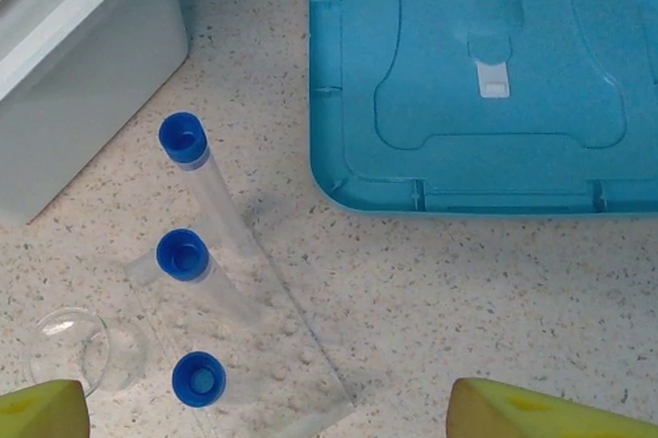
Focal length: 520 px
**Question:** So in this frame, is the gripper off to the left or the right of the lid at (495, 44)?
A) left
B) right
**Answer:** A) left

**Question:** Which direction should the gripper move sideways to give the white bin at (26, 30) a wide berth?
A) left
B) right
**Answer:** B) right

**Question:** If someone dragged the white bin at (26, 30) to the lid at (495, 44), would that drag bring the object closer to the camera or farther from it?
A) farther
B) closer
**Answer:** A) farther

